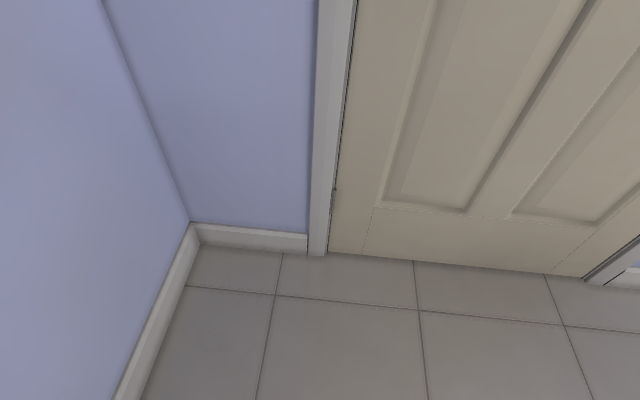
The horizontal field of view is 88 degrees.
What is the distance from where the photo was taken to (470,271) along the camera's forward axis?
3.331ft

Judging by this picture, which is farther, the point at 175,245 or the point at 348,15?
the point at 175,245

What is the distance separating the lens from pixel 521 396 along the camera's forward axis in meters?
0.796

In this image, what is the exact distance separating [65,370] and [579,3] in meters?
0.974

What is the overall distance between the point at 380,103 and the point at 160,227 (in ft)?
1.912

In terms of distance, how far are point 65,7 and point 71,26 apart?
24 millimetres

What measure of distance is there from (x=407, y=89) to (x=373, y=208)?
338 millimetres

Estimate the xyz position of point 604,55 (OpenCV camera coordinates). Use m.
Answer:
(0.454, -0.230, 0.528)

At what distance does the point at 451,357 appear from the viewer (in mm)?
847

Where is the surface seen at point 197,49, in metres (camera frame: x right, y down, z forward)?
(-0.213, -0.262, 0.577)

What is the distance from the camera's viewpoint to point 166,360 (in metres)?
0.808

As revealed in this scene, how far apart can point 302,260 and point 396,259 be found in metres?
0.292

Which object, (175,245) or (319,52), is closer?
(319,52)

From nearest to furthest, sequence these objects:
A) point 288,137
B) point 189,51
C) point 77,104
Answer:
point 77,104 < point 189,51 < point 288,137

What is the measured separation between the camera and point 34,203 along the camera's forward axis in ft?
1.466

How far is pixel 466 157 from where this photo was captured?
0.710 m

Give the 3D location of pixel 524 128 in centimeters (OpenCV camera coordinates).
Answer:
(39.5, -13.8, 64.0)

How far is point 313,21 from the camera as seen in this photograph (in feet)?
1.726

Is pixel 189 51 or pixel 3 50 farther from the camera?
pixel 189 51

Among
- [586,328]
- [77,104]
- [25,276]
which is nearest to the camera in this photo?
[25,276]

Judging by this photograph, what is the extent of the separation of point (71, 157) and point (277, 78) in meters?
0.353

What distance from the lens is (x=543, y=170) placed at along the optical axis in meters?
0.728

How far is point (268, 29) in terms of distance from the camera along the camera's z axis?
541mm
